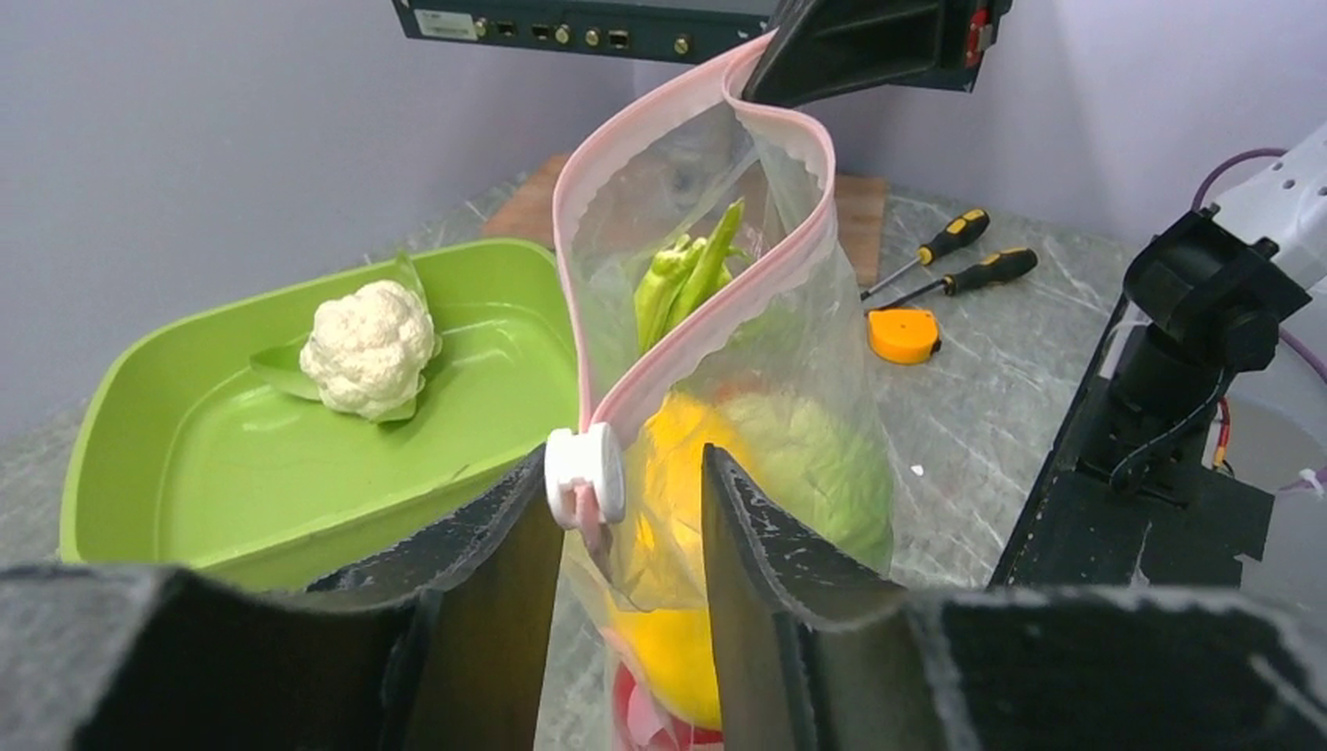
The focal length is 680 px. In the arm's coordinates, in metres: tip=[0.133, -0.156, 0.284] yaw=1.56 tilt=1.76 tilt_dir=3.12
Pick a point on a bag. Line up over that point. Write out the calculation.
Bag: at (703, 152)
Where the gripper would land: (634, 459)
Offset right in the picture ≈ 0.021 m
Offset up in the picture ≈ 0.142 m
Picture right, in the arm's axes = (cos(yaw), sin(yaw)) = (cos(1.56), sin(1.56)) = (0.011, 1.000)
Picture up, in the arm's axes = (-sin(yaw), cos(yaw)) = (-1.000, 0.011)
Move = offset right × picture right + offset up × picture up = 0.021 × (0.011, 1.000) + 0.142 × (-1.000, 0.011) = (-0.142, 0.023) m
New position = tip + move = (0.133, -0.156) + (-0.142, 0.023) = (-0.009, -0.133) m
Length of the move = √((-0.142)² + 0.023²) = 0.144 m
Already lined up (within 0.02 m)? 0.144 ≥ 0.02, so no
